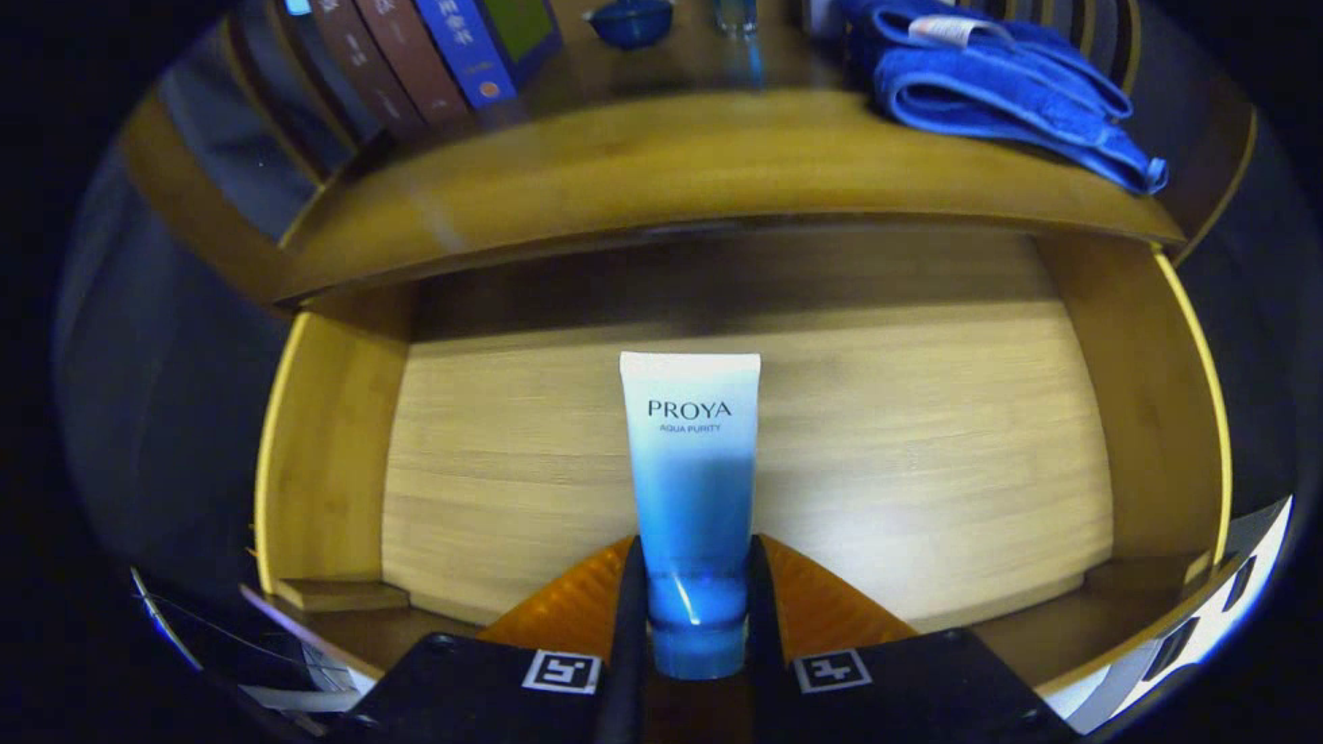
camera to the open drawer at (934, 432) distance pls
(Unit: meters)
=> 0.220 m.
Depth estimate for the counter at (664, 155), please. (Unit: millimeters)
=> 169 mm.
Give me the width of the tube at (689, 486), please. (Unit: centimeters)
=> 3.5 cm.
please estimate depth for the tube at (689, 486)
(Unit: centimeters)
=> 12.7 cm.
